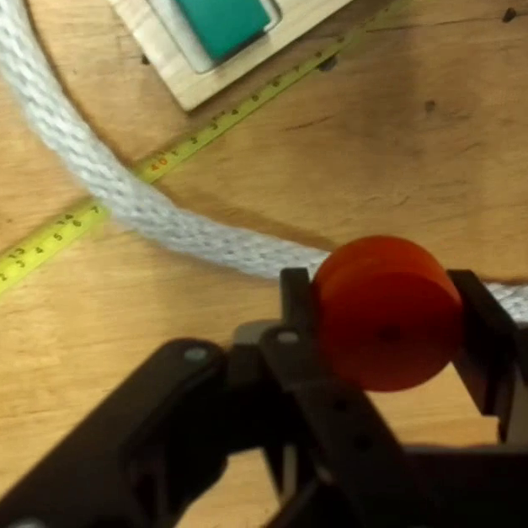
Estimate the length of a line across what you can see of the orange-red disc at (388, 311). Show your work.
Actual size: about 4.0 cm
Edge pixels: (381, 236), (396, 390)
Apparent size = sqrt((396 - 381)^2 + (390 - 236)^2) = 155 px
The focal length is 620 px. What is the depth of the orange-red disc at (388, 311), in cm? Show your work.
Distance = focal length * actual size / apparent size = 620 * 4.0 / 155 = 16.0 cm
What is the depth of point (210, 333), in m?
0.28
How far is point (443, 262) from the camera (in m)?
0.28
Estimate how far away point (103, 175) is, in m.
0.23
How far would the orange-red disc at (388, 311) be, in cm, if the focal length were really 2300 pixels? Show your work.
Distance = focal length * actual size / apparent size = 2300 * 4.0 / 155 = 59.4 cm
